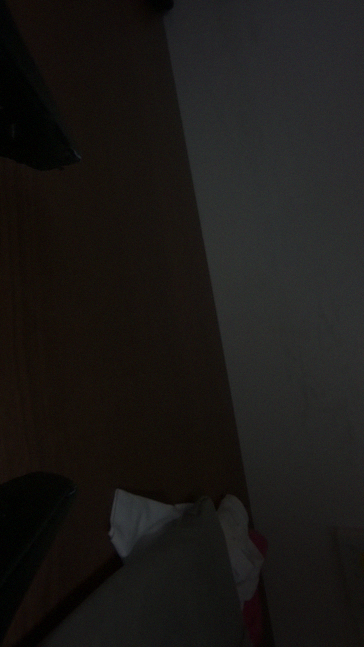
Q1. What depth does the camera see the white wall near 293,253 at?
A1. It's 0.564 m away.

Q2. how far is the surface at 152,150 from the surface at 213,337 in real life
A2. About 0.334 m apart.

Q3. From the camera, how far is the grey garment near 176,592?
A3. Roughly 0.328 m.

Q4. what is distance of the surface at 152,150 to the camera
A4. Close to 0.536 m.

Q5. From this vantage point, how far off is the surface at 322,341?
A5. 0.544 m, roughly.

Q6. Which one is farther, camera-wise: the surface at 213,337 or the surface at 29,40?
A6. It would be the surface at 213,337.

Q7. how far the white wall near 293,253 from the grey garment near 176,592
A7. About 0.498 m, straight-line.

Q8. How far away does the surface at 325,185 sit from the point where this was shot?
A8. 0.540 m.

